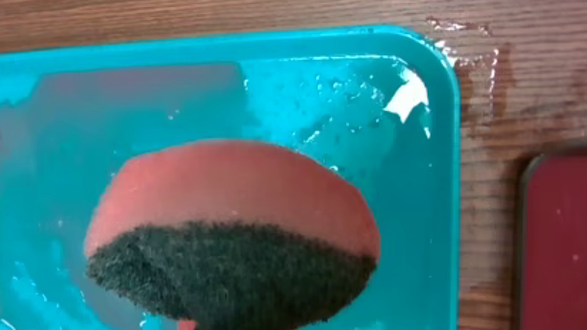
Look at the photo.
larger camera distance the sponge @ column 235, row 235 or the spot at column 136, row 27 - The spot at column 136, row 27.
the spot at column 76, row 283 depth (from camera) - 35.4cm.
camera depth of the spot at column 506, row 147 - 29.9cm.
